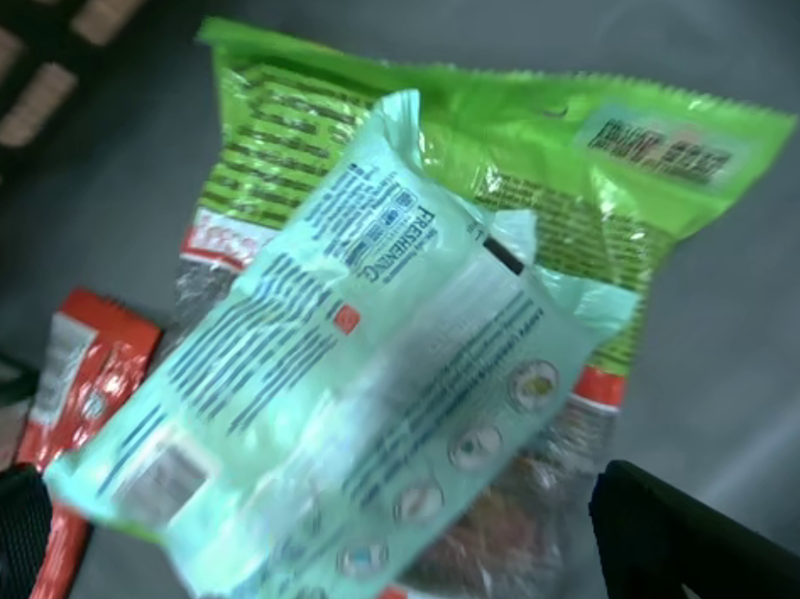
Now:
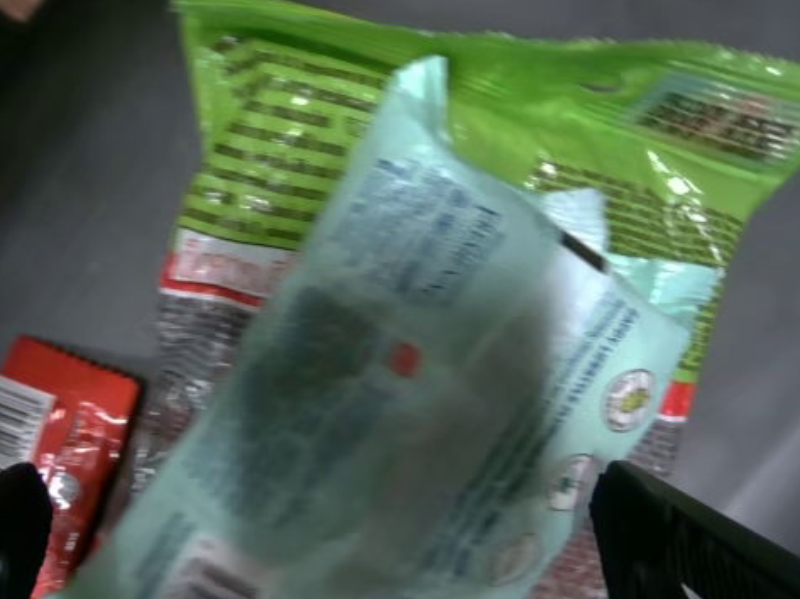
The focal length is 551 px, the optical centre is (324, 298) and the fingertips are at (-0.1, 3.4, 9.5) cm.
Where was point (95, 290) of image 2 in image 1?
[135, 253]
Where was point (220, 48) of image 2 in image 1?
[240, 70]
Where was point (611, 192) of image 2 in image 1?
[550, 200]
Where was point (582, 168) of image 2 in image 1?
[525, 179]
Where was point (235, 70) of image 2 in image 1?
[250, 86]
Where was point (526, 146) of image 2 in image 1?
[476, 157]
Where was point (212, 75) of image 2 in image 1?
[232, 90]
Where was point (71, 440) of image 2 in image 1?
[105, 370]
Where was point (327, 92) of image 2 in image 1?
[315, 106]
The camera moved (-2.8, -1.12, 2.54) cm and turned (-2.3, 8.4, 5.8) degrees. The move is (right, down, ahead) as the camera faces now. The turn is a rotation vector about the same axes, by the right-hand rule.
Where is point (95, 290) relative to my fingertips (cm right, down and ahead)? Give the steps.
In image 1: (135, 253)
Lens distortion: small
With the camera's turn undone = (135, 253) rotated by (2.3, -8.4, -5.8) degrees = (33, 252)
Parallax in x = 33 − 95 = -62 px
Pixels from centre = 33 − 324 = -291 px
Depth = (focal length × move right − pixels from centre × move ahead) ÷ parallax = (551 × (-2.8) − (-291) × 2.54) ÷ (-62) = (-1542.8 − (-739.14)) ÷ (-62) = -803.66 ÷ (-62) = 13.0 cm
Right of the camera = (x − centre x) × depth ÷ focal length = (95 − 324) × 13.0 ÷ 551 = -5.4 cm
Down from the camera = (y − centre y) × depth ÷ focal length = (290 − 298) × 13.0 ÷ 551 = -0.2 cm
Offset = (right, down, depth) − fingertips = (-5.4, -0.2, 13.0) − (-0.1, 3.4, 9.5) = (-5.3, -3.6, 3.5) cm
Would the fingertips close on that exact spot? no
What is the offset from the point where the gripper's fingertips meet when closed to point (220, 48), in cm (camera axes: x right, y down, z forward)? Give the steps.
In image 1: (240, 70)
Lens distortion: small
With the camera's turn undone = (240, 70) rotated by (2.3, -8.4, -5.8) degrees = (127, 49)
Parallax in x = 127 − 220 = -93 px
Pixels from centre = 127 − 324 = -197 px
Depth = (focal length × move right − pixels from centre × move ahead) ÷ parallax = (551 × (-2.8) − (-197) × 2.54) ÷ (-93) = (-1542.8 − (-500.38)) ÷ (-93) = -1042.42 ÷ (-93) = 11.2 cm
Right of the camera = (x − centre x) × depth ÷ focal length = (220 − 324) × 11.2 ÷ 551 = -2.1 cm
Down from the camera = (y − centre y) × depth ÷ focal length = (48 − 298) × 11.2 ÷ 551 = -5.1 cm
Offset = (right, down, depth) − fingertips = (-2.1, -5.1, 11.2) − (-0.1, 3.4, 9.5) = (-2.0, -8.5, 1.7) cm
Would the fingertips close on that exact spot? no
